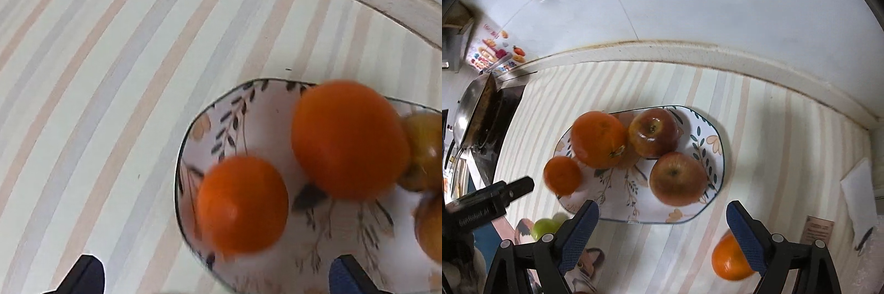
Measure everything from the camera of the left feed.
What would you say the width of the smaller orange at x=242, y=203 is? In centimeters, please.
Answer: Somewhere near 5.7cm.
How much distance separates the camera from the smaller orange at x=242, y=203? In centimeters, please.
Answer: 17.8cm from the camera.
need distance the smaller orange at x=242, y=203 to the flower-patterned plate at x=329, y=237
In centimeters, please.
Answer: Approximately 9.5cm.
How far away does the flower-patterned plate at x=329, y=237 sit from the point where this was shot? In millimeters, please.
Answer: Roughly 232mm from the viewpoint.
